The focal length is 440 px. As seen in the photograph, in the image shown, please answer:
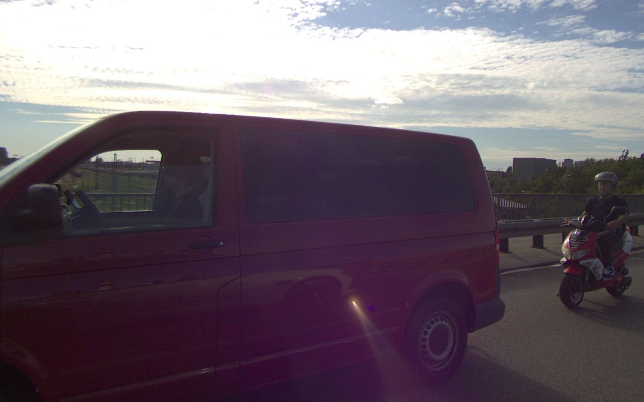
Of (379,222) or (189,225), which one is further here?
(379,222)

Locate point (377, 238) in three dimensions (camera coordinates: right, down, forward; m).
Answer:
(0.39, 0.25, 3.05)

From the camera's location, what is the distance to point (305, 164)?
4.68 metres

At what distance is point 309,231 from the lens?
276 cm

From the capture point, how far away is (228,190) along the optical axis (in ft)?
8.31

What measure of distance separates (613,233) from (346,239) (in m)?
4.88

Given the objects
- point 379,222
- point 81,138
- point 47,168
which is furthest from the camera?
point 379,222

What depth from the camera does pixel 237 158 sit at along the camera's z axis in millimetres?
2615

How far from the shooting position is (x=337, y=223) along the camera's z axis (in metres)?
2.90

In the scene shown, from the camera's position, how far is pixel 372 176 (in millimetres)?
3279

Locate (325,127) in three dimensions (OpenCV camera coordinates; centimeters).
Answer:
(3, -49, 301)

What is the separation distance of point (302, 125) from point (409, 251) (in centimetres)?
118

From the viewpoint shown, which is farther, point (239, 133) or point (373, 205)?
point (373, 205)

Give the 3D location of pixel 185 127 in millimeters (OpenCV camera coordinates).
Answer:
(-789, -407, 2484)

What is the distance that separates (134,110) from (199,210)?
64 centimetres

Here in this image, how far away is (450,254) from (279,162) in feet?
6.32

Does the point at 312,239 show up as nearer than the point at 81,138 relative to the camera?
No

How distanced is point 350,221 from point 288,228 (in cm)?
48

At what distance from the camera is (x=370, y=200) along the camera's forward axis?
3148 mm

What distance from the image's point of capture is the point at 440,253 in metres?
3.37

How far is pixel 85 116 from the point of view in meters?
2.45

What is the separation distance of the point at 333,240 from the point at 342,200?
1044mm

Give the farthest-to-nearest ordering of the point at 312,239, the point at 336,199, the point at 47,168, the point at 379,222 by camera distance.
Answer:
1. the point at 336,199
2. the point at 379,222
3. the point at 312,239
4. the point at 47,168
